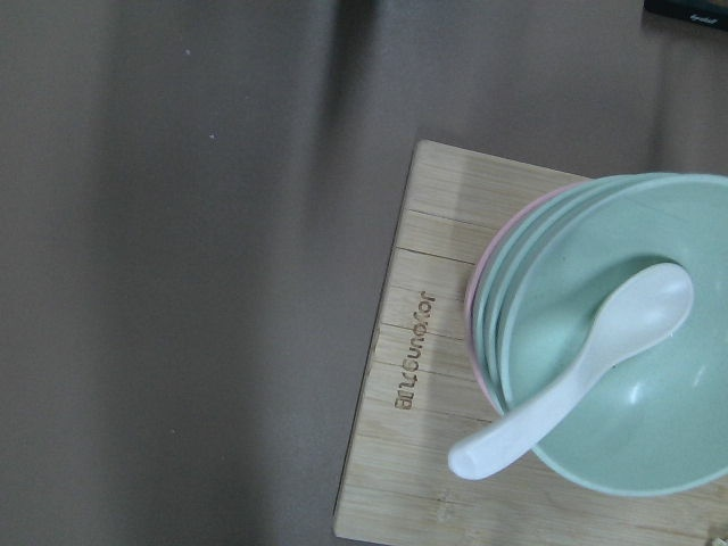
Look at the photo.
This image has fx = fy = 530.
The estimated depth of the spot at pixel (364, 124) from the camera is 31.0 cm.
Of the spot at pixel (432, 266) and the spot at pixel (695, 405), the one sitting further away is the spot at pixel (432, 266).
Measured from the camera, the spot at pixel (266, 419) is 31.9 cm away.
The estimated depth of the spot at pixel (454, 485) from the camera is 31.4 cm.
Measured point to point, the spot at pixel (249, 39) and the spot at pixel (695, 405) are 29.9 cm apart.
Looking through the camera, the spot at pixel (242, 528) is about 32.3 cm away.
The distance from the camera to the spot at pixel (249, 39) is 30.2 cm.
